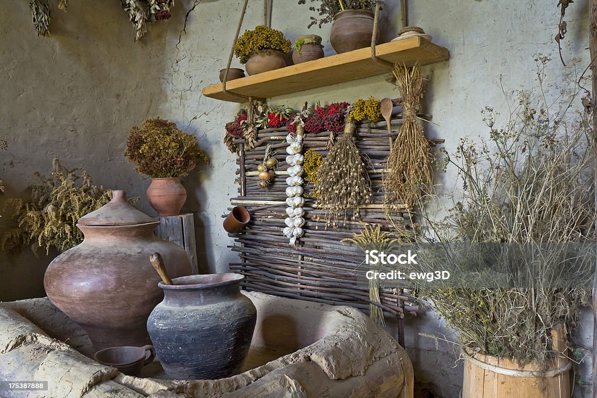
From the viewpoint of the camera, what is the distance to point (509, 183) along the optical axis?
2.00 m

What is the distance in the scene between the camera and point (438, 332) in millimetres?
2414

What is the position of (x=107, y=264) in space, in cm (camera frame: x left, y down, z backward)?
(88, 31, -200)

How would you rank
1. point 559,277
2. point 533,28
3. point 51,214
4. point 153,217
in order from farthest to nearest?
point 153,217 > point 51,214 > point 533,28 > point 559,277

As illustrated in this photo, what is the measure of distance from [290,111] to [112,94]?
5.02ft

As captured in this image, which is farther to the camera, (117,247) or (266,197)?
(266,197)

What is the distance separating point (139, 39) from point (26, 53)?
88 cm

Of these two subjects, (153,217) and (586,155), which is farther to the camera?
(153,217)

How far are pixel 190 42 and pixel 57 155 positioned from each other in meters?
1.38

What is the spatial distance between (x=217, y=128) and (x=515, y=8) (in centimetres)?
219

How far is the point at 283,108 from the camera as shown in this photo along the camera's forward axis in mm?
2863

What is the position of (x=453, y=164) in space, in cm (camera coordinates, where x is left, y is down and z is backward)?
(-83, -18, -230)

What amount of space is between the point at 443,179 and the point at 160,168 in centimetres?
193

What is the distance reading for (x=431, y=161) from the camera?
2328 mm

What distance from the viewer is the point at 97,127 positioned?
330cm

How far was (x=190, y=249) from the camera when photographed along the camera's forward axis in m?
3.22

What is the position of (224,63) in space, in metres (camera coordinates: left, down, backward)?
(0.58, -1.07, -3.40)

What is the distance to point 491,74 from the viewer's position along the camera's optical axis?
7.36 feet

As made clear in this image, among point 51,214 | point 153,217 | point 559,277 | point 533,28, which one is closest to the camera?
point 559,277

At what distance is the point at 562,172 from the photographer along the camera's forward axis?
182cm

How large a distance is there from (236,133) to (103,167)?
3.68 feet

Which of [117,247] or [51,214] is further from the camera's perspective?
[51,214]

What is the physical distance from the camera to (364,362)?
1705 mm
